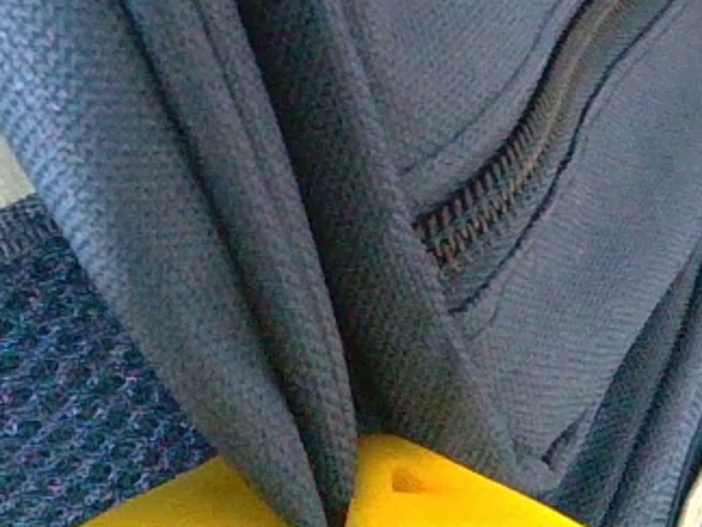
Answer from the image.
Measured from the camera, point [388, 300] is 8.5 cm away.
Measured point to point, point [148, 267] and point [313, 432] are 2.1 cm apart.
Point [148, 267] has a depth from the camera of 6.4 cm.
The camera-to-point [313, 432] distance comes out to 7.5 cm.
